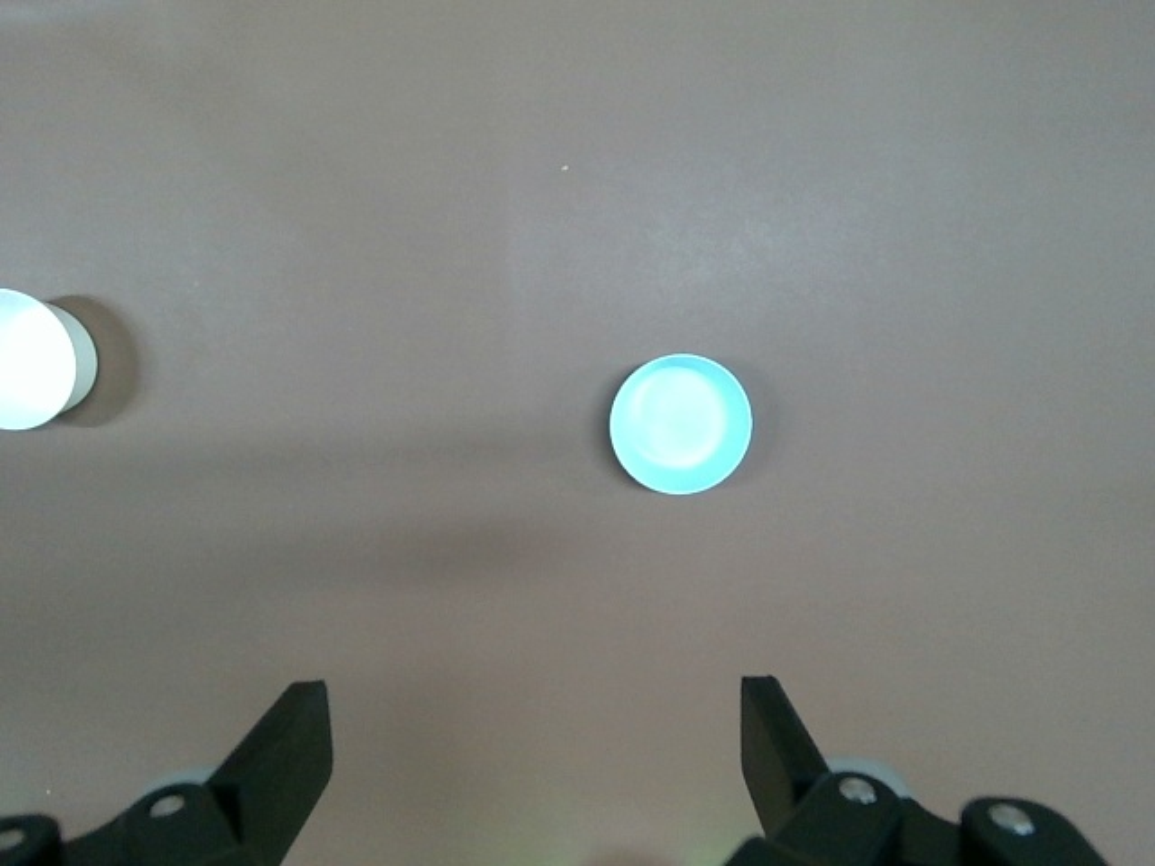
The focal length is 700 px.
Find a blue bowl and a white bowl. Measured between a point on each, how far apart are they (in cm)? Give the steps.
Blue bowl: pixel (681, 424), depth ≈ 62.7 cm
White bowl: pixel (27, 361), depth ≈ 60.6 cm
Difference in the image plane ≈ 57.7 cm
Depth difference = 62.7 - 60.6 = 2.1 cm
Distance = √(difference in the image plane² + depth difference²) = √(57.7² + 2.1²) = 57.7 cm
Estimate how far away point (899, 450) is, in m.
0.634
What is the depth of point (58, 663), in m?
0.683
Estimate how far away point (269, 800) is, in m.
0.120
